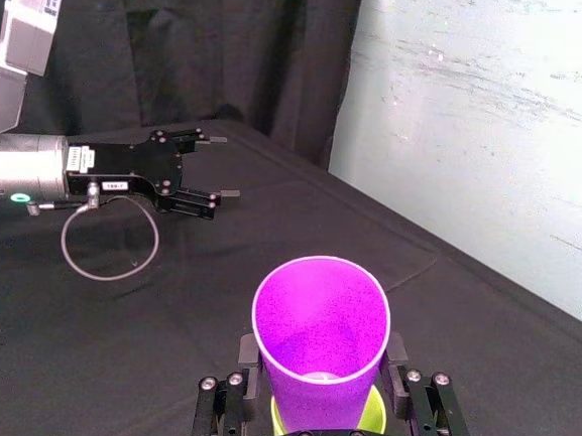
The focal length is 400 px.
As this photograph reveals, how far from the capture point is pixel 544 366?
359 millimetres

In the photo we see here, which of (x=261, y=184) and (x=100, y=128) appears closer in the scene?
(x=261, y=184)

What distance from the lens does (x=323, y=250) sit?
487mm

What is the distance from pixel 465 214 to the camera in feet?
2.584

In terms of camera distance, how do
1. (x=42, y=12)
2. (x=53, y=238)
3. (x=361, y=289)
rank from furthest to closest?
1. (x=53, y=238)
2. (x=42, y=12)
3. (x=361, y=289)

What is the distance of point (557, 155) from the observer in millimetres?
627

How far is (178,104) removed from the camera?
2.695ft

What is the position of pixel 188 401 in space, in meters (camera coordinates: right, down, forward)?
(-0.079, 0.140, 0.301)

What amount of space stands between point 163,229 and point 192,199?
0.501 feet

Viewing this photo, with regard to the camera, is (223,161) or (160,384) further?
(223,161)

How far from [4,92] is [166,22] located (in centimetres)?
54.1

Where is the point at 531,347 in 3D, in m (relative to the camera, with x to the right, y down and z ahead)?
(0.232, 0.126, 0.377)

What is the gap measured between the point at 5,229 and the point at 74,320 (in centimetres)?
19.4

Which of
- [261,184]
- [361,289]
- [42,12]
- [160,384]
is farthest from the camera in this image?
[261,184]

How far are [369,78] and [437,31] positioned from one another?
0.190m

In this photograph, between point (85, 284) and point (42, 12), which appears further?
point (85, 284)

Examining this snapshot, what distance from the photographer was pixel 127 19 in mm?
702

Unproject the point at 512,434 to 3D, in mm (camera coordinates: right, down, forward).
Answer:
(171, 167, 299)

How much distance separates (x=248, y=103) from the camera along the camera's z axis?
2.844 ft

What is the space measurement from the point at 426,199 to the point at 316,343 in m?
0.722

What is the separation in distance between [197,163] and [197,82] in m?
0.239

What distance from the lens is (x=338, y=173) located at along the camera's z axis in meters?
1.075

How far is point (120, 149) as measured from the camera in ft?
1.206
